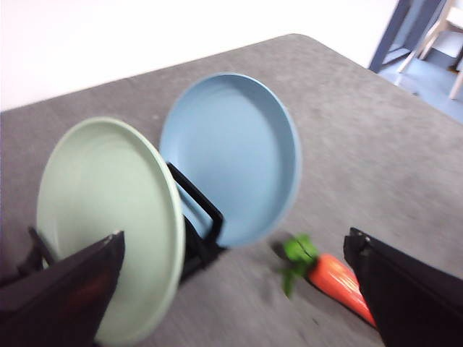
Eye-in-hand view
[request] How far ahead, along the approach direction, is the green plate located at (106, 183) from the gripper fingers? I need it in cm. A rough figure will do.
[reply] 20
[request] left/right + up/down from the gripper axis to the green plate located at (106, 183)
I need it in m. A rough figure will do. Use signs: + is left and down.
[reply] (0.13, 0.05)
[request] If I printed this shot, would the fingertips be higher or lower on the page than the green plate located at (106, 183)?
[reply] lower
